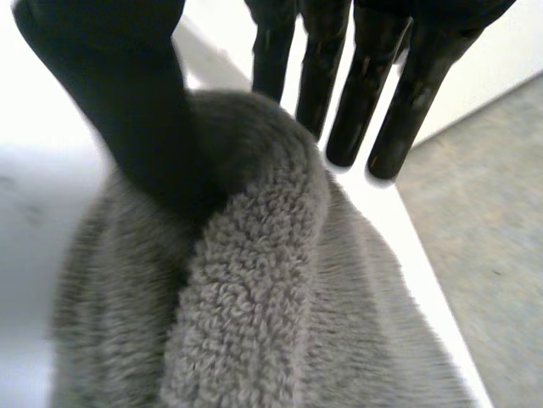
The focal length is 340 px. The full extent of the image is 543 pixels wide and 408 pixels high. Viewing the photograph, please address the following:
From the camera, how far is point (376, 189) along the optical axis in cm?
61.0

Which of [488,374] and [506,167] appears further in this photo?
[506,167]

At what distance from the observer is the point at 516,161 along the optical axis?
0.67 meters

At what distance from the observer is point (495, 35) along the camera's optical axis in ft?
2.07

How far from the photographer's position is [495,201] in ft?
2.16

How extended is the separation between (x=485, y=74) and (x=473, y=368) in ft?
1.89

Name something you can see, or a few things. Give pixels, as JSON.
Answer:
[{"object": "towel", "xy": [246, 280]}]

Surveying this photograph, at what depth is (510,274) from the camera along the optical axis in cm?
58.4

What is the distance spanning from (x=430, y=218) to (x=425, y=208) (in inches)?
1.14

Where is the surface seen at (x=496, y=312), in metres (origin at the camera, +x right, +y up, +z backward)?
(0.395, -0.192, -0.573)

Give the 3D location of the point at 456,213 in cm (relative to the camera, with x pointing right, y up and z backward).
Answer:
(39.6, -2.6, -69.9)

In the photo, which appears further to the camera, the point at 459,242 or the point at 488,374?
the point at 459,242

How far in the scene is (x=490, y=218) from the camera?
0.65 metres

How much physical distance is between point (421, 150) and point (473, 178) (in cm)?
15.3

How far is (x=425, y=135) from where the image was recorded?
2.700 feet

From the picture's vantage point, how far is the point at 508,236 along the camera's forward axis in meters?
0.61

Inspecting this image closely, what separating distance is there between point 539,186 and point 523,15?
313 mm
